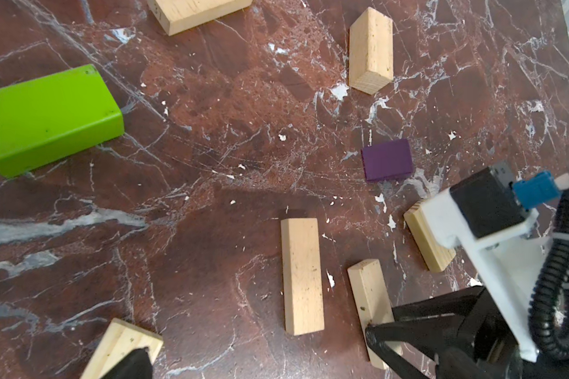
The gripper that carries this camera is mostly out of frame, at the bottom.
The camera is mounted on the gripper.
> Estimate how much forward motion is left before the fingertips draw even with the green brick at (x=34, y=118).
Roughly 8.5 cm.
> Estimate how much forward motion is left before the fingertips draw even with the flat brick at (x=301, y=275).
Roughly 10.6 cm.
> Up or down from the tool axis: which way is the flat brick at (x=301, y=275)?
Down.
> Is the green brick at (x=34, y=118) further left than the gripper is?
yes
